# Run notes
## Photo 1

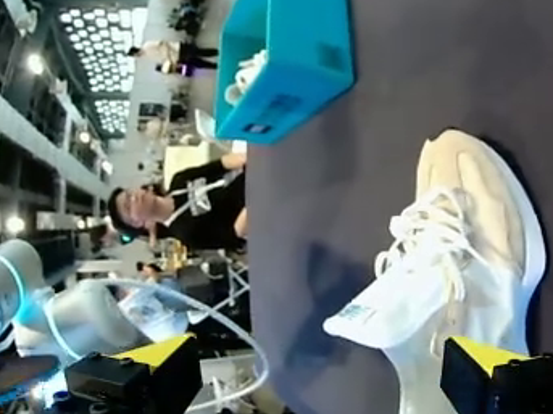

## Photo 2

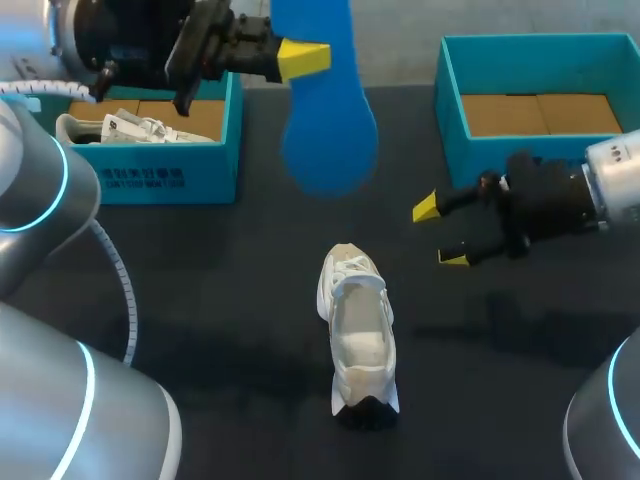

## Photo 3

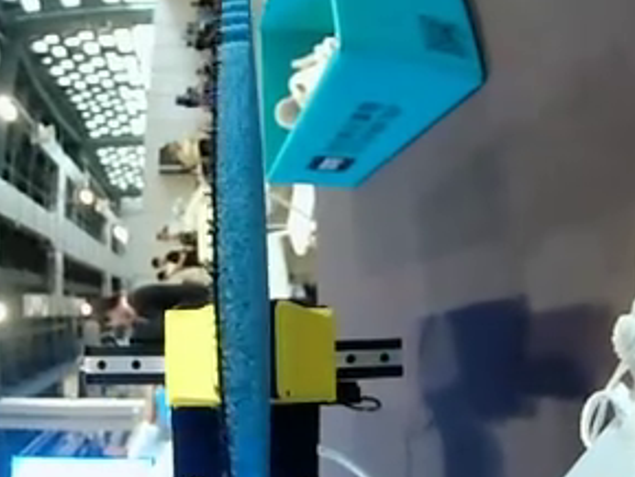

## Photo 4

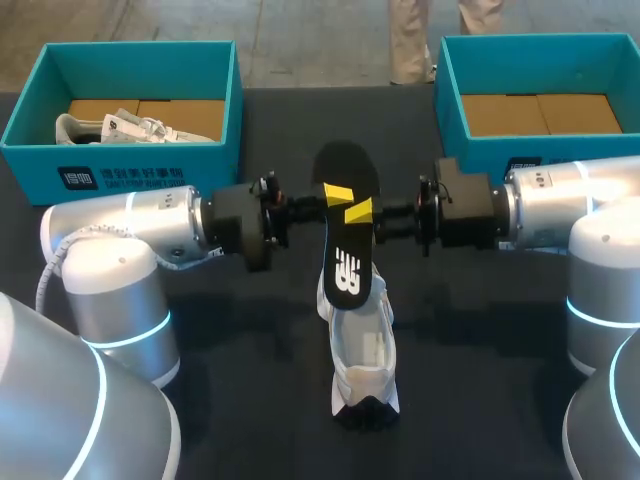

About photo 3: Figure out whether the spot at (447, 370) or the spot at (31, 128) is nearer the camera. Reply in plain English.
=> That's the spot at (447, 370).
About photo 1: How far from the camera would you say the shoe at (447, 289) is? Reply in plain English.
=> About 7.8 inches from the camera.
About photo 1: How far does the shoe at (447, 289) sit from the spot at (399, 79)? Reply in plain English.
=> Somewhere around 11.4 inches.
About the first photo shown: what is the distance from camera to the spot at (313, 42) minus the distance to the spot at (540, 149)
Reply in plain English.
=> The spot at (313, 42) is 9.6 inches farther back.
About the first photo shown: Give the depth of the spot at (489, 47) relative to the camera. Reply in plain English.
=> Somewhere near 10.1 inches.
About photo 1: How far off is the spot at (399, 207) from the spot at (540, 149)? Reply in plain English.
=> 7.8 inches
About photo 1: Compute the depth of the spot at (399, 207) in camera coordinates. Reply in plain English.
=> Around 15.5 inches.
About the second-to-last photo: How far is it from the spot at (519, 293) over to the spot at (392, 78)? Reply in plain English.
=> Around 8.4 inches.
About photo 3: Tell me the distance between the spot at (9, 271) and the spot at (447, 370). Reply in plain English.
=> Just about 335.6 inches.
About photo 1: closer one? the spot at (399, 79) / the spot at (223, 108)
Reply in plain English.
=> The spot at (399, 79) is nearer.
